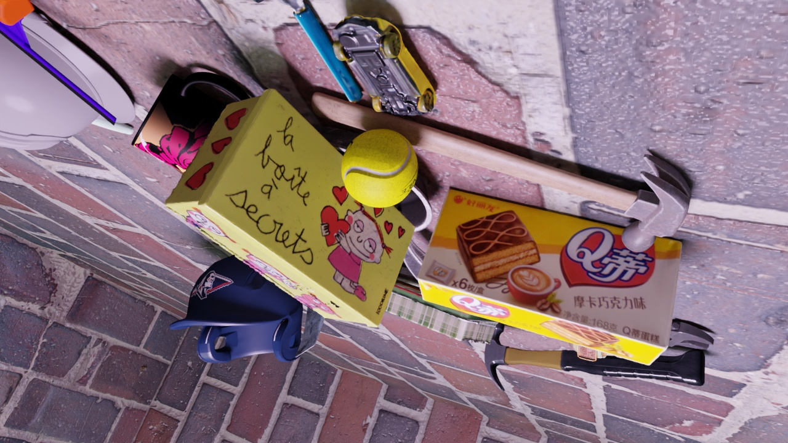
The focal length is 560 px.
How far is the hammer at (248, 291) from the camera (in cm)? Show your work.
Edges: (197, 278), (305, 351)
Physical size across the line of sight ≈ 17.1 cm
Apparent size = sqrt((305 - 197)^2 + (351 - 278)^2) = 130 px
Distance from the camera = focal length * physical size / apparent size = 560 * 17.1 / 130 = 73.7 cm
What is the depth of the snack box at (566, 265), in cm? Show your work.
Edges: (426, 250), (673, 308)
Physical size across the line of sight ≈ 25.1 cm
Apparent size = sqrt((673 - 426)^2 + (308 - 250)^2) = 254 px
Distance from the camera = focal length * physical size / apparent size = 560 * 25.1 / 254 = 55.3 cm
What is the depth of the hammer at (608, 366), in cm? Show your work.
Edges: (484, 356), (704, 352)
Physical size across the line of sight ≈ 33.4 cm
Apparent size = sqrt((704 - 484)^2 + (356 - 352)^2) = 220 px
Distance from the camera = focal length * physical size / apparent size = 560 * 33.4 / 220 = 85.0 cm
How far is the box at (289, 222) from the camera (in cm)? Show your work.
Edges: (204, 140), (397, 276)
Physical size across the line of sight ≈ 22.0 cm
Apparent size = sqrt((397 - 204)^2 + (276 - 140)^2) = 236 px
Distance from the camera = focal length * physical size / apparent size = 560 * 22.0 / 236 = 52.2 cm
